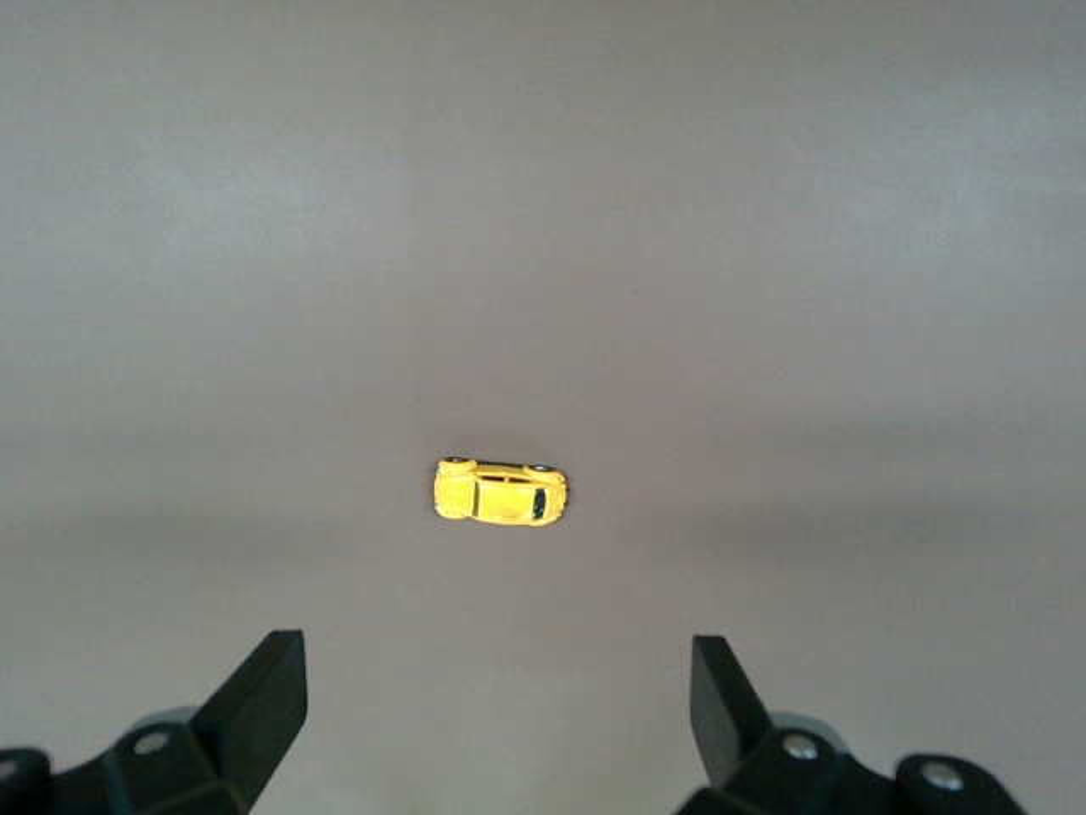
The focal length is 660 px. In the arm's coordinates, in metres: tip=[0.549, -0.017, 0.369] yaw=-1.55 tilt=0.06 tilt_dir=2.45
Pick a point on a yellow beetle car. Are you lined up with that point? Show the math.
Yellow beetle car: at (484, 491)
Where the gripper would land: (547, 410)
Gap right in the picture: about -0.048 m
Gap up in the picture: about -0.058 m
Picture right, in the arm's axes = (cos(yaw), sin(yaw)) = (cos(-1.55), sin(-1.55)) = (0.021, -1.000)
Picture up, in the arm's axes = (-sin(yaw), cos(yaw)) = (1.000, 0.021)
Move = gap right * picture right + gap up * picture up = -0.048 * (0.021, -1.000) + (-0.058) * (1.000, 0.021) = (-0.059, 0.047) m
New position = tip + move = (0.549, -0.017) + (-0.059, 0.047) = (0.490, 0.030) m
Length of the move = sqrt((-0.059)^2 + 0.047^2) = 0.075 m
Lined up (within 0.02 m)? 0.075 >= 0.02, so no
